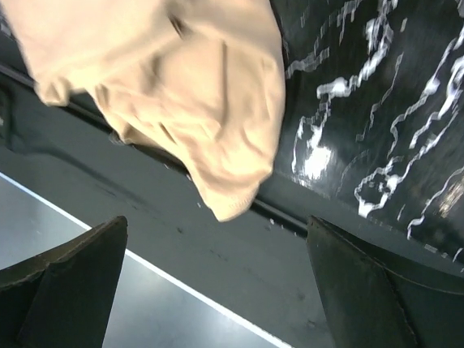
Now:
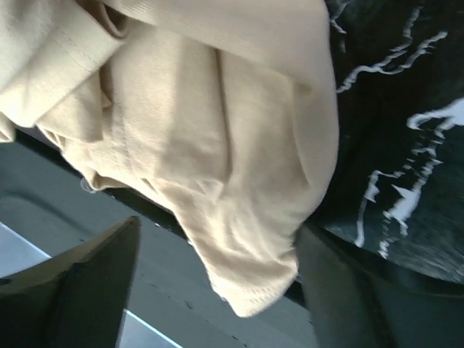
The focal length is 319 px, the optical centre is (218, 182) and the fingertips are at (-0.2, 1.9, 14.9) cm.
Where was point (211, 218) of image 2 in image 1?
[208, 153]
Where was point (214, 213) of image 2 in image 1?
[211, 148]
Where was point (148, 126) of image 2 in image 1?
[178, 90]
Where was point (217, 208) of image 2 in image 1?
[213, 145]
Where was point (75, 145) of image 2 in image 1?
[127, 100]
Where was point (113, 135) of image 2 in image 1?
[154, 94]
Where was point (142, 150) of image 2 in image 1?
[172, 105]
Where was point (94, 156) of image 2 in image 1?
[138, 108]
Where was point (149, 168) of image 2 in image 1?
[176, 115]
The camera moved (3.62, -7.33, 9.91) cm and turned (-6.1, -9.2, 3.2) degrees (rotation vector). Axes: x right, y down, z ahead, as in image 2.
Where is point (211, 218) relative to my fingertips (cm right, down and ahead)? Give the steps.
Same point in image 1: (208, 153)
Lens distortion: small
Without the rotation = (208, 153) rotated by (6.1, 9.2, -3.2) degrees = (257, 117)
Parallax in y = 117 - 218 = -101 px
Pixels from centre = 117 - 182 = -65 px
Depth = (focal length · move down - pixels from centre · move ahead) / parallax = (319 · (-7.33) - (-65) · 9.91) / (-101) = (-2338.27 - (-644.15)) / (-101) = -1694.12 / (-101) = 16.8 cm
Right of the camera = (x - centre x) · depth / focal length = (211 - 218) · 16.8 / 319 = -0.4 cm
Down from the camera = (y - centre y) · depth / focal length = (218 - 182) · 16.8 / 319 = 1.9 cm
From the fingertips = (right, down, depth) - fingertips = (-0.4, 1.9, 16.8) - (-0.2, 1.9, 14.9) = (-0.2, 0.0, 1.9) cm
Between the fingers? maybe
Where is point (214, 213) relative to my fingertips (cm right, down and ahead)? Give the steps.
Same point in image 1: (211, 148)
Lens distortion: small
Without the rotation = (211, 148) rotated by (6.1, 9.2, -3.2) degrees = (260, 112)
Parallax in y = 112 - 213 = -101 px
Pixels from centre = 112 - 182 = -70 px
Depth = (focal length · move down - pixels from centre · move ahead) / parallax = (319 · (-7.33) - (-70) · 9.91) / (-101) = (-2338.27 - (-693.7)) / (-101) = -1644.57 / (-101) = 16.3 cm
Right of the camera = (x - centre x) · depth / focal length = (214 - 218) · 16.3 / 319 = -0.2 cm
Down from the camera = (y - centre y) · depth / focal length = (213 - 182) · 16.3 / 319 = 1.6 cm
From the fingertips = (right, down, depth) - fingertips = (-0.2, 1.6, 16.3) - (-0.2, 1.9, 14.9) = (0.0, -0.3, 1.4) cm
Between the fingers? maybe
